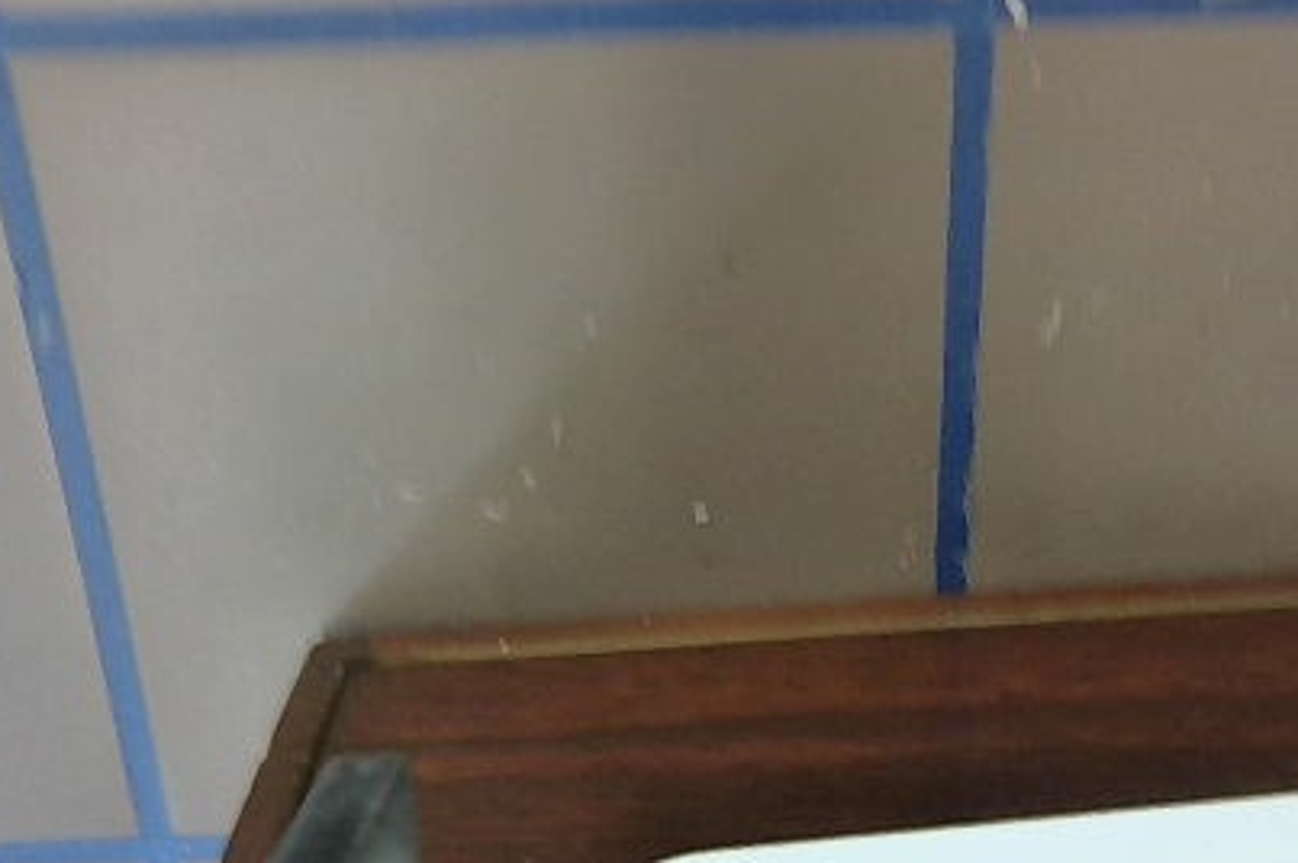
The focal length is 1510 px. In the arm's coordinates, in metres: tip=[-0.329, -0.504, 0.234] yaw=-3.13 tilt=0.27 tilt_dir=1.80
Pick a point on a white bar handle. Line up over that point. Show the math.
White bar handle: pixel (1035, 861)
Spot straight below the gripper: (764, 122)
Gap right in the picture: about 0.046 m
Gap up in the picture: about -0.113 m
Picture right, in the arm's axes = (cos(yaw), sin(yaw)) = (cos(-3.13), sin(-3.13)) = (-1.000, -0.012)
Picture up, in the arm's axes = (-sin(yaw), cos(yaw)) = (0.012, -1.000)
Move = gap right * picture right + gap up * picture up = 0.046 * (-1.000, -0.012) + (-0.113) * (0.012, -1.000) = (-0.047, 0.112) m
Goal = tip + move = (-0.329, -0.504) + (-0.047, 0.112) = (-0.376, -0.392) m
Distance to move = sqrt((-0.047)^2 + 0.112^2) = 0.121 m
Already lined up (within 0.02 m)? 0.121 >= 0.02, so no
